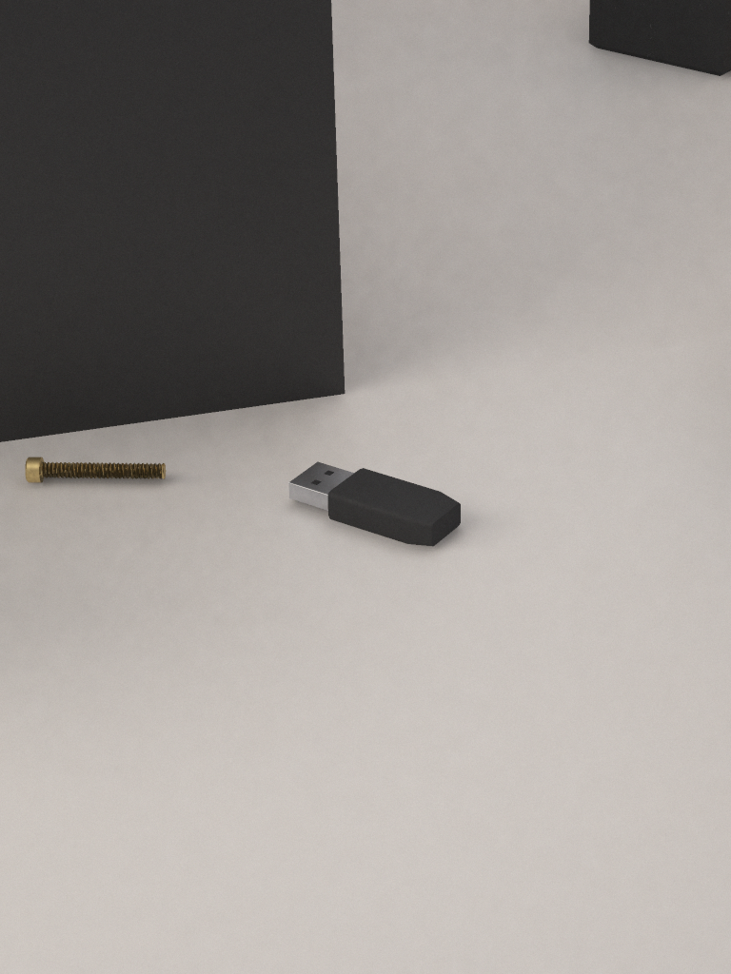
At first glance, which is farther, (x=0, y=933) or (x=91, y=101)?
(x=91, y=101)

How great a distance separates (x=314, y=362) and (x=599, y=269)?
0.353 ft

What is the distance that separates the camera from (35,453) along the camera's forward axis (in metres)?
0.603

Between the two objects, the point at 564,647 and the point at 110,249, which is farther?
the point at 110,249

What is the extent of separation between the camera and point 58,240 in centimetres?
58.7

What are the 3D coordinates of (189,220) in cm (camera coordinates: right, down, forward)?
(-4.2, -6.4, 59.3)

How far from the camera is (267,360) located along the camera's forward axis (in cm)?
61.7

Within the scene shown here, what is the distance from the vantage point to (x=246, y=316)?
0.609m

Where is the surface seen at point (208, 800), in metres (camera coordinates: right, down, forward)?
(-0.030, 0.061, 0.478)

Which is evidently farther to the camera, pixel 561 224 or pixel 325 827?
pixel 561 224

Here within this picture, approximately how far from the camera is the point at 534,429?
60.7cm

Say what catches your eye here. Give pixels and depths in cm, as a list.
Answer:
- plug [378,503]: 56.2 cm

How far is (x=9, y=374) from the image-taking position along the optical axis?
60.1cm

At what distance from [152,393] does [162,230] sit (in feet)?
0.143

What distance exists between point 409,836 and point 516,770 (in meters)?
0.029

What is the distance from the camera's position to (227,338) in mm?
611

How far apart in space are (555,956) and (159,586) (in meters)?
0.150

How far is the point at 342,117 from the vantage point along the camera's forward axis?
79.6cm
